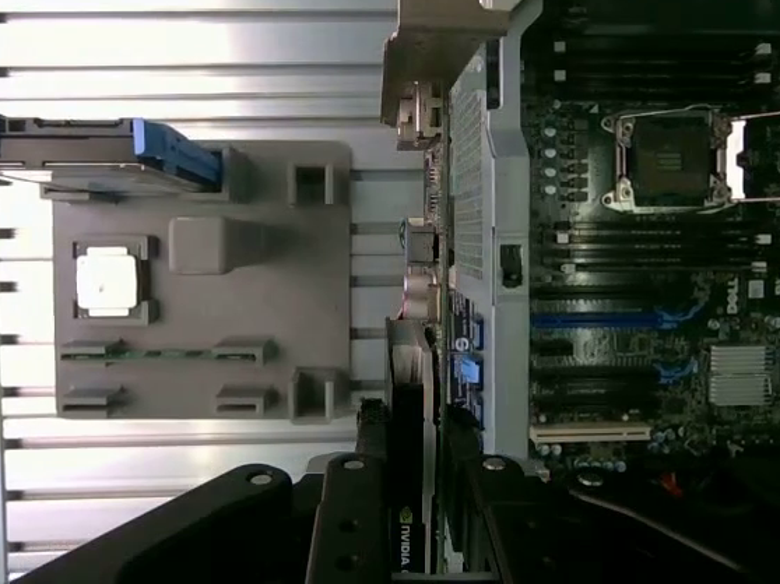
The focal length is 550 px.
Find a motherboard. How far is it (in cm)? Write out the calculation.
Pixel: (684, 151)
Opposite edges: (679, 38), (679, 456)
Apparent size = 456 - 38 = 418 px
True size: about 30.9 cm
Depth = focal length * true size / apparent size = 550 * 30.9 / 418 = 40.7 cm
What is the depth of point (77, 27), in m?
0.409
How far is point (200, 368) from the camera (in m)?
0.411
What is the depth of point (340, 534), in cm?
8.1
